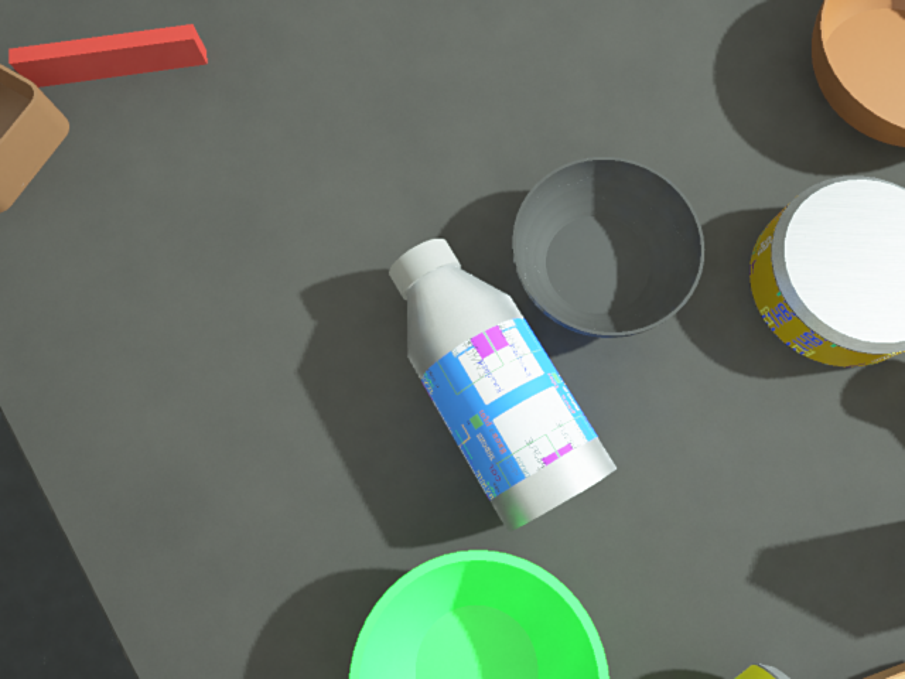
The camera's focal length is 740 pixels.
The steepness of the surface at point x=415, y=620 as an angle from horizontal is 52 degrees.
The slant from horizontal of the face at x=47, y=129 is 90 degrees.
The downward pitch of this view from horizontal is 75 degrees.
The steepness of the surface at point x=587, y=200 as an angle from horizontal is 43 degrees.
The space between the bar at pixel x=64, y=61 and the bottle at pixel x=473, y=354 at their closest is 16.4 centimetres.
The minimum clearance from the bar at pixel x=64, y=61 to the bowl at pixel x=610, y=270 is 18.9 centimetres.
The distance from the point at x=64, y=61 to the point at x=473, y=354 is 26.4 centimetres.
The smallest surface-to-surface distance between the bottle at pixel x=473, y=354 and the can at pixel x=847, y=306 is 10.5 centimetres.
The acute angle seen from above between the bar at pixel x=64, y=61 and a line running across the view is 9 degrees.
